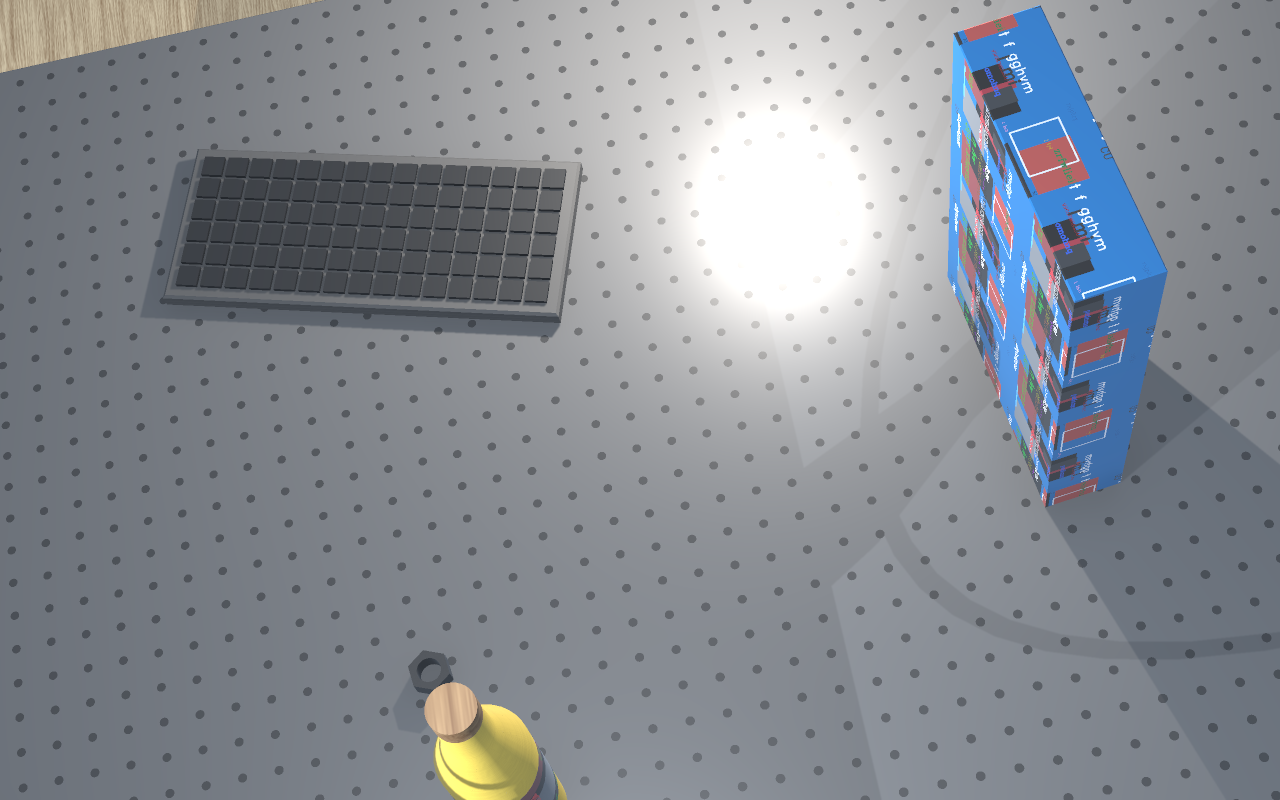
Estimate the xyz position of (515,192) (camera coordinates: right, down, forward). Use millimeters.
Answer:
(-93, -155, 1543)

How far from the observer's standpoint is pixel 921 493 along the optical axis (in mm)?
1418

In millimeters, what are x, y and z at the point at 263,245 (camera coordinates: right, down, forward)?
(-282, -116, 1551)

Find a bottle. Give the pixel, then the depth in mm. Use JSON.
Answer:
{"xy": [486, 750], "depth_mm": 1189}

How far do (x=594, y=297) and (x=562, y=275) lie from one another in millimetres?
28

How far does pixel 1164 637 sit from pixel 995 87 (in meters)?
0.397

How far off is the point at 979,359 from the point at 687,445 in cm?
21.4

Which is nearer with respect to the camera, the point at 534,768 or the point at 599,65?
the point at 534,768

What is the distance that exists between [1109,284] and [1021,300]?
5.32 inches

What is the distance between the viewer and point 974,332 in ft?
4.760

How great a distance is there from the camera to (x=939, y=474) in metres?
1.422

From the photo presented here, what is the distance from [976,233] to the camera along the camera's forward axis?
4.376ft

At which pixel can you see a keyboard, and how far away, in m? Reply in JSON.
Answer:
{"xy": [376, 235], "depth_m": 1.539}

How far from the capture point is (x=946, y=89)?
155.1 cm

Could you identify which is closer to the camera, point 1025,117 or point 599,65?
point 1025,117

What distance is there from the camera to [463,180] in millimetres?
1550

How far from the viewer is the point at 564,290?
1.513 metres

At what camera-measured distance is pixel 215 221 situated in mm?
1565
